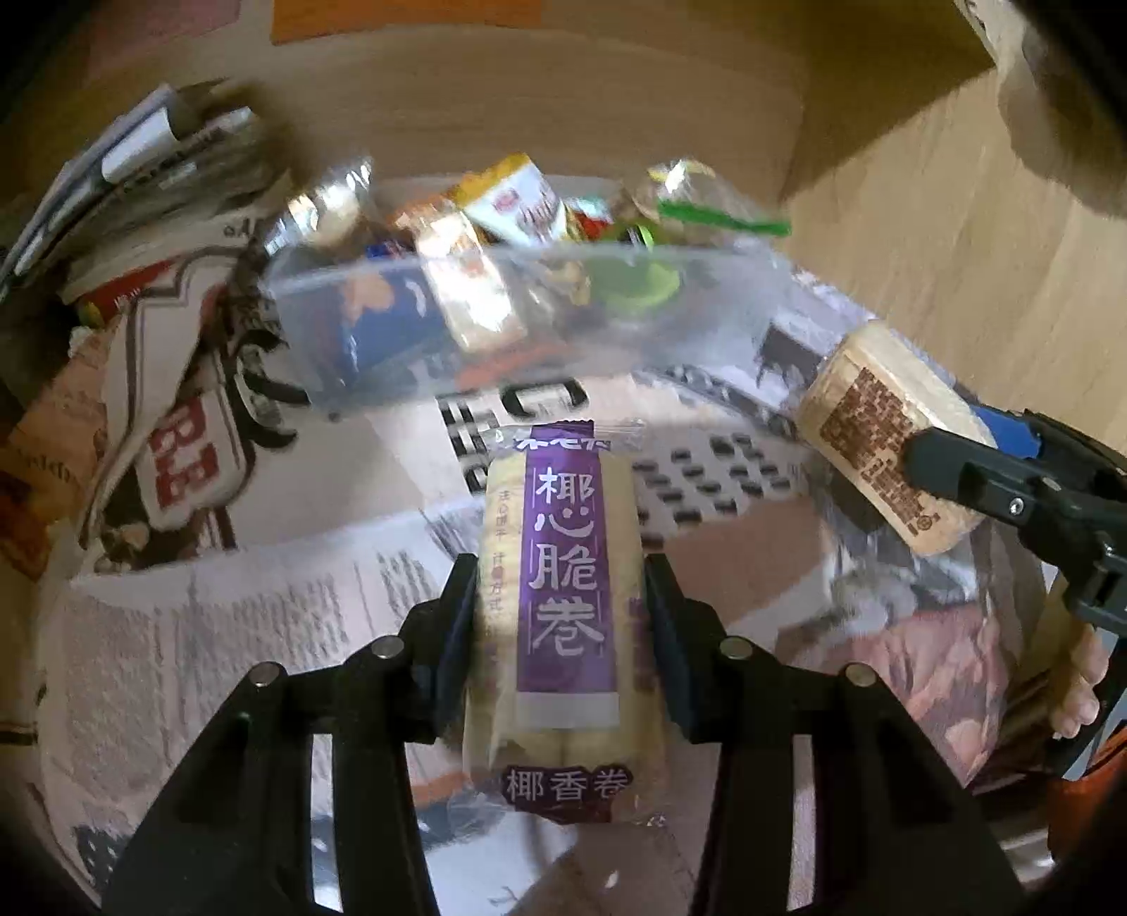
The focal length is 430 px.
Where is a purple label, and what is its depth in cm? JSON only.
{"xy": [565, 653], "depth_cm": 8.5}
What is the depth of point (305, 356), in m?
0.155
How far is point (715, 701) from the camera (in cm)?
6.5
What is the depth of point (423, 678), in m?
0.069
